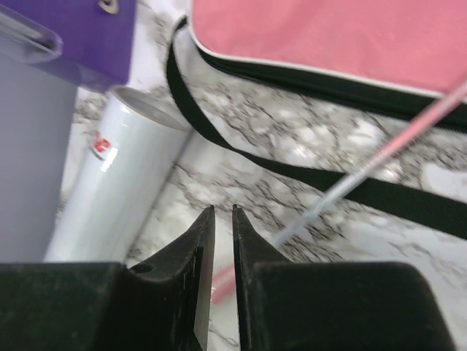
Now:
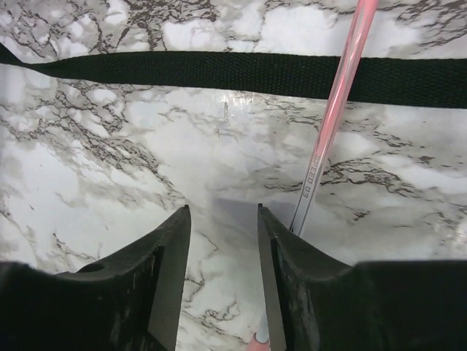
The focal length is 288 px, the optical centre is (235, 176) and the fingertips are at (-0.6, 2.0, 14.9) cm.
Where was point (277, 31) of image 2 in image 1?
out of view
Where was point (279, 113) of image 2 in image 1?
out of view
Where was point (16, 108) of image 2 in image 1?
[201, 178]
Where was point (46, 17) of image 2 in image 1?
[272, 114]
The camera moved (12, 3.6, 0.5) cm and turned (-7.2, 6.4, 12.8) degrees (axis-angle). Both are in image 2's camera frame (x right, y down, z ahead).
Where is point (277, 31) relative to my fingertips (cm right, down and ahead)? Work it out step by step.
Same point in image 1: out of view, so can't triangulate
Depth: about 13.3 cm
Right of the camera = (x - centre x) * depth / focal length = (277 - 235) * 13.3 / 288 = 1.9 cm
Down from the camera = (y - centre y) * depth / focal length = (31 - 176) * 13.3 / 288 = -6.7 cm
Offset = (right, down, depth) - fingertips = (1.9, -6.7, 13.3) - (-0.6, 2.0, 14.9) = (2.5, -8.7, -1.6) cm
Between the fingers? no
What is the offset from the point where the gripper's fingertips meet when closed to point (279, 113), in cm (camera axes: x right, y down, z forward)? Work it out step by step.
Same point in image 1: out of view, so can't triangulate
Depth: about 14.1 cm
Right of the camera = (x - centre x) * depth / focal length = (279 - 235) * 14.1 / 288 = 2.2 cm
Down from the camera = (y - centre y) * depth / focal length = (113 - 176) * 14.1 / 288 = -3.1 cm
Offset = (right, down, depth) - fingertips = (2.2, -3.1, 14.1) - (-0.6, 2.0, 14.9) = (2.8, -5.1, -0.8) cm
Between the fingers? no
